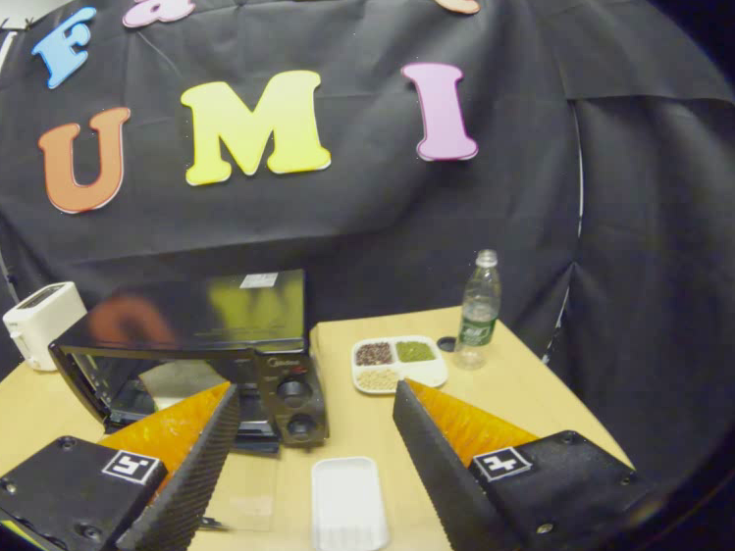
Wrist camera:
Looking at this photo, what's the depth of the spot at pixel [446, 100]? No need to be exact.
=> ~0.64 metres
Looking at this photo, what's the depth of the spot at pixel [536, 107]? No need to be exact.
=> ~0.67 metres
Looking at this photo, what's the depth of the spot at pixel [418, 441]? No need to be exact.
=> ~0.11 metres
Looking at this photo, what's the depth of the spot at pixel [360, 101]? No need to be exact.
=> ~0.63 metres
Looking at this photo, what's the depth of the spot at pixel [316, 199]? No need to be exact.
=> ~0.69 metres
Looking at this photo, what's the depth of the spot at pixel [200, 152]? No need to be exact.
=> ~0.60 metres
